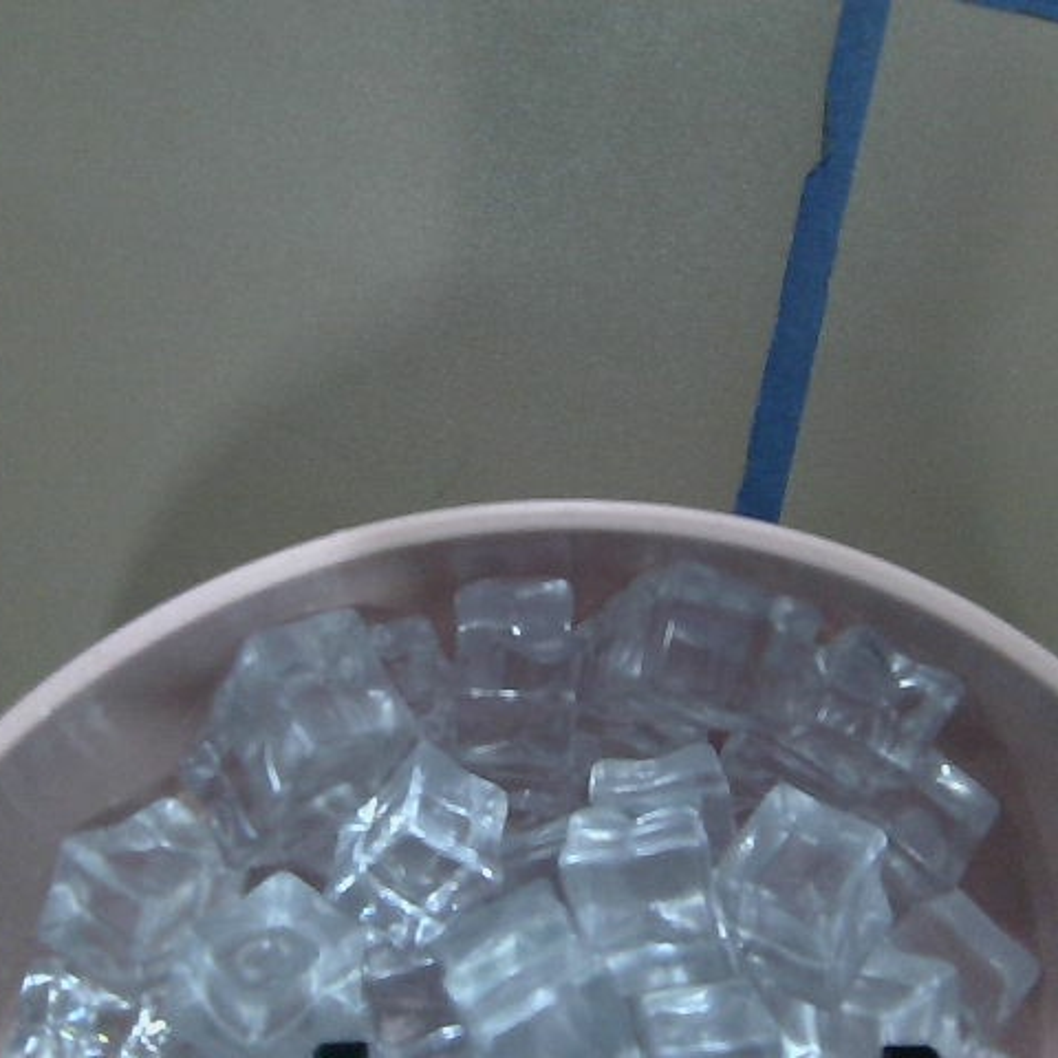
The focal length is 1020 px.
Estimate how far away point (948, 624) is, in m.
0.124
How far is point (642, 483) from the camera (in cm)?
21.9
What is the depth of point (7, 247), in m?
0.214
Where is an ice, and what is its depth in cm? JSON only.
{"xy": [422, 849], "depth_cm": 16.7}
